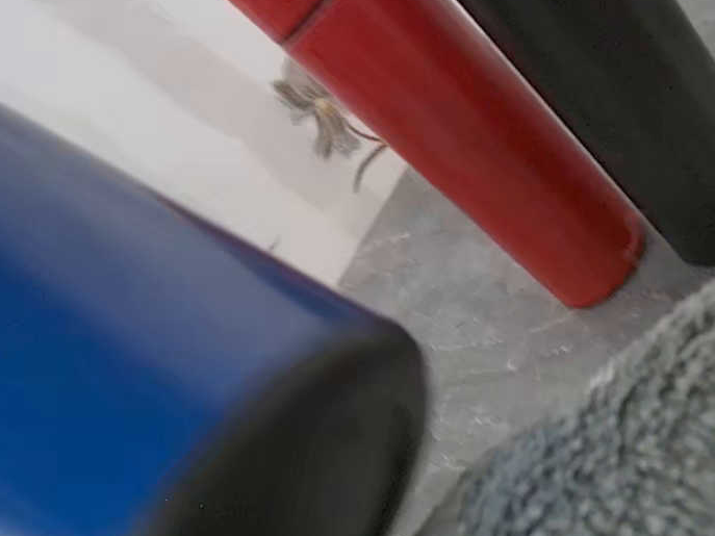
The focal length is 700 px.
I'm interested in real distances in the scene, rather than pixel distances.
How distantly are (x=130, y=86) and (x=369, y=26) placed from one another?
1.498 feet

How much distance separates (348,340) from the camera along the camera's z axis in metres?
0.079

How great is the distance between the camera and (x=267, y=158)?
75.9 centimetres

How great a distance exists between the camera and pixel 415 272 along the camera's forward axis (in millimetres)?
593

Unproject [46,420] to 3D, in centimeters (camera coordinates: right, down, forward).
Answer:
(-2.6, 1.3, 7.1)

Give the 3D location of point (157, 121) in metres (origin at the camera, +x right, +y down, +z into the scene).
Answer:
(-0.161, -0.113, 0.726)

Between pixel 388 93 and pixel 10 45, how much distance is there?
1.524ft

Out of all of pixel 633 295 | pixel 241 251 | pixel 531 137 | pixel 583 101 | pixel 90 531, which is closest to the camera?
pixel 90 531

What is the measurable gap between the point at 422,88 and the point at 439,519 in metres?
0.268

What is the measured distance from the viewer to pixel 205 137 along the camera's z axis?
73.9cm

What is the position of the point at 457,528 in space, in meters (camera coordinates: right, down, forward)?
(0.009, 0.022, 0.062)

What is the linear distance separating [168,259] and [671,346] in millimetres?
53

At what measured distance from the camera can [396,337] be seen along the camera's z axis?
84 mm

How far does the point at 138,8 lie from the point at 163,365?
694mm

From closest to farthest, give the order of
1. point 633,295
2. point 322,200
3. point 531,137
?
point 531,137, point 633,295, point 322,200

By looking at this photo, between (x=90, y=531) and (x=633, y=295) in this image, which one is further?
(x=633, y=295)

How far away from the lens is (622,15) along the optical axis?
0.249m

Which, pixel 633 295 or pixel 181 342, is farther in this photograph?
pixel 633 295

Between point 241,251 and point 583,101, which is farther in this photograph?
point 583,101

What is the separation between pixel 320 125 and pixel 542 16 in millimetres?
524

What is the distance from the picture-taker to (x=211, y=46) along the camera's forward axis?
74.0 cm

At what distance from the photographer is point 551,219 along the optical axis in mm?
343

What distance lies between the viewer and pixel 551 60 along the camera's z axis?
270 millimetres
